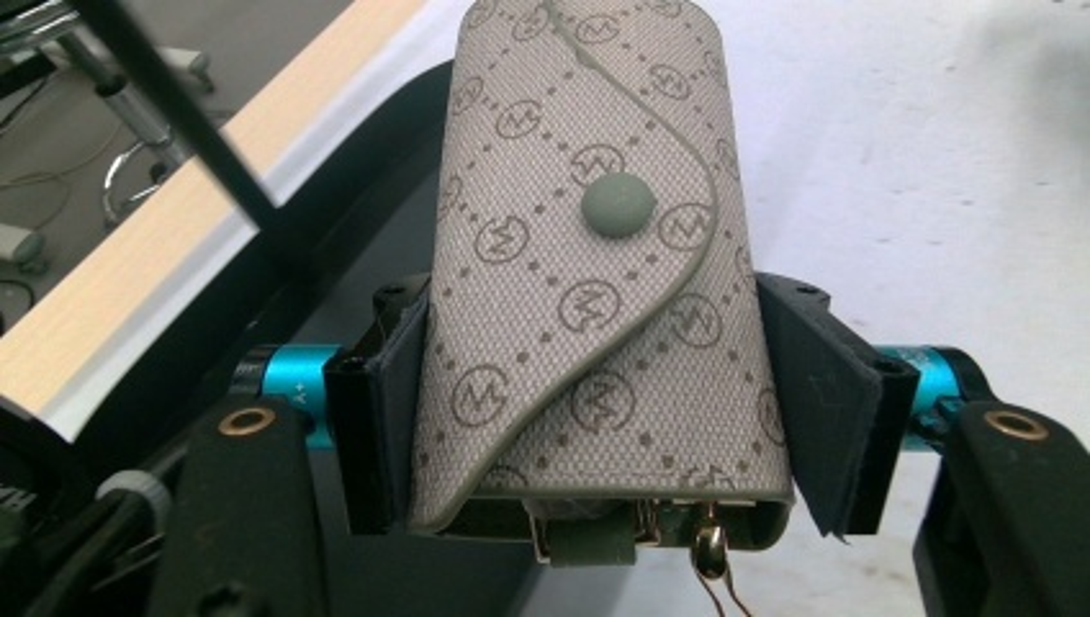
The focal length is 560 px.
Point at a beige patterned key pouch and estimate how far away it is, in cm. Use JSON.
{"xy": [600, 410], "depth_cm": 6.7}
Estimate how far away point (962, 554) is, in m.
0.064
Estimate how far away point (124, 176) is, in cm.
120.8
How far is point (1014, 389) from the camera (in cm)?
18.9
